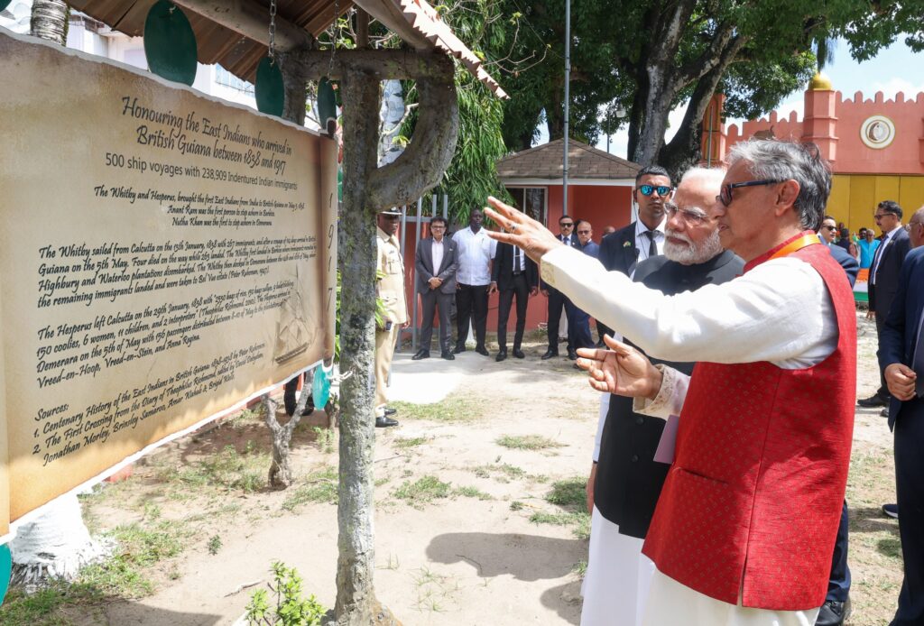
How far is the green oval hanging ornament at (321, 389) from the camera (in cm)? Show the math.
Edge pixels: (323, 364), (318, 409)
Real size ≈ 18.4 cm
Size in the image = √((323 - 318)² + (409 - 364)²) = 45 px
Focal length ≈ 730 px
Distance = focal length × real size / size in the image = 730 × 18.4 / 45 = 298.5 cm
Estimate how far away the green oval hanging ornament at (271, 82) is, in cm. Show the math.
Edge pixels: (268, 55), (270, 115)
Real size ≈ 20.6 cm
Size in the image = √((270 - 268)² + (115 - 55)²) = 60 px
Distance = focal length × real size / size in the image = 730 × 20.6 / 60 = 250.6 cm
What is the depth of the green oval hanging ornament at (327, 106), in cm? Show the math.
Edge pixels: (325, 77), (330, 136)
Real size ≈ 22.6 cm
Size in the image = √((330 - 325)² + (136 - 77)²) = 59 px
Distance = focal length × real size / size in the image = 730 × 22.6 / 59 = 279.6 cm
